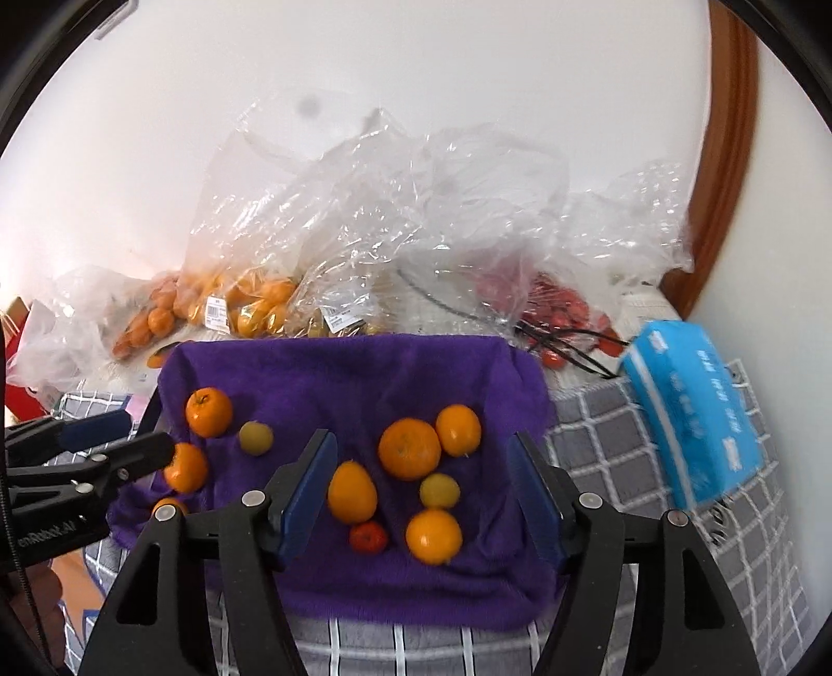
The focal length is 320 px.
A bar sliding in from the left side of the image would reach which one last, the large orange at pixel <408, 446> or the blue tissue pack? the blue tissue pack
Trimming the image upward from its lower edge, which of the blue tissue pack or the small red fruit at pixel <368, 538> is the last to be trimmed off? the blue tissue pack
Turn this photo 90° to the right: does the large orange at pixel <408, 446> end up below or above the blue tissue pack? above
